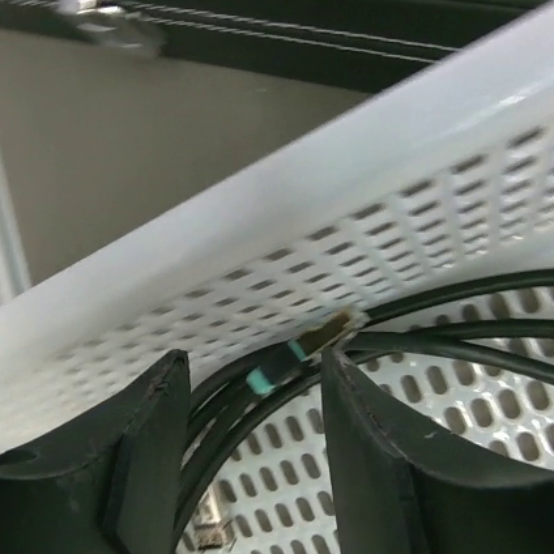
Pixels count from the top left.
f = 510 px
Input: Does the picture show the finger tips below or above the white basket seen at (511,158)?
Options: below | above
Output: below
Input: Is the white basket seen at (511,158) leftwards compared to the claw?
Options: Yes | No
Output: No
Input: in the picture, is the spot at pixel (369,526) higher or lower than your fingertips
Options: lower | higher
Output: lower
